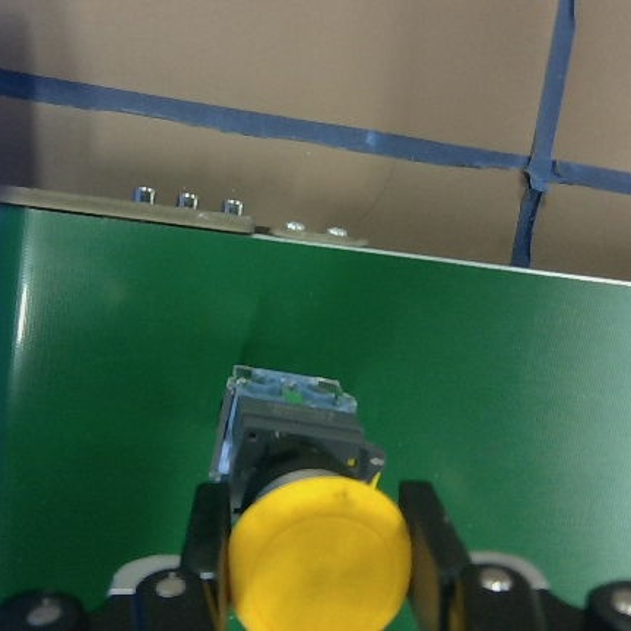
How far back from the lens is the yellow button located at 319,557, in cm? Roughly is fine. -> Roughly 13 centimeters.
